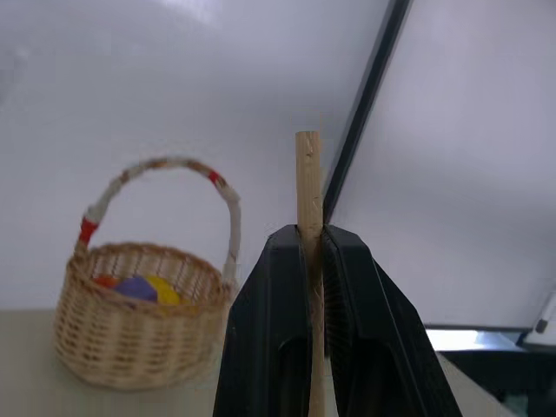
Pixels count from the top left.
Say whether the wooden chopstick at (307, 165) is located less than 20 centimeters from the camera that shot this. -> yes
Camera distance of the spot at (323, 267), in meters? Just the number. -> 0.085
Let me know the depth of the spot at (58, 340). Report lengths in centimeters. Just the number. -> 38.7
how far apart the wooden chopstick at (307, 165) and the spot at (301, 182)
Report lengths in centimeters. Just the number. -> 0.5
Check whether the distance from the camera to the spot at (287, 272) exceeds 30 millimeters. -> yes
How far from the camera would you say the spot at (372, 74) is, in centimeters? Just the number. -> 86.0
